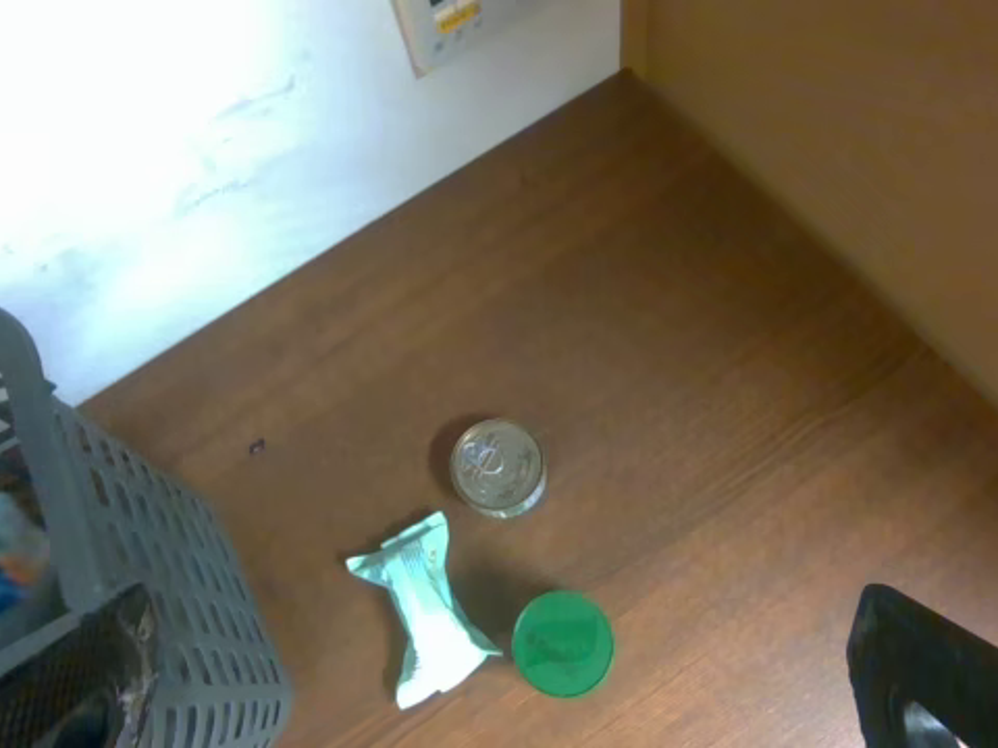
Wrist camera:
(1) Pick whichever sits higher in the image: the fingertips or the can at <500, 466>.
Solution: The can at <500, 466>
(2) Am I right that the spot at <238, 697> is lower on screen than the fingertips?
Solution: Yes
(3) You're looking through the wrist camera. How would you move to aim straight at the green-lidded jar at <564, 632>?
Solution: Right 34 millimeters, then down 263 millimeters
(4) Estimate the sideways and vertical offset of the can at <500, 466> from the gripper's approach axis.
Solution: Left 10 millimeters, then down 221 millimeters
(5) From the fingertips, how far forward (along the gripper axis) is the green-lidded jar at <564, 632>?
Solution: Roughly 255 millimeters
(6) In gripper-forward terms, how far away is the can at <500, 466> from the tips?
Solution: Roughly 386 millimeters
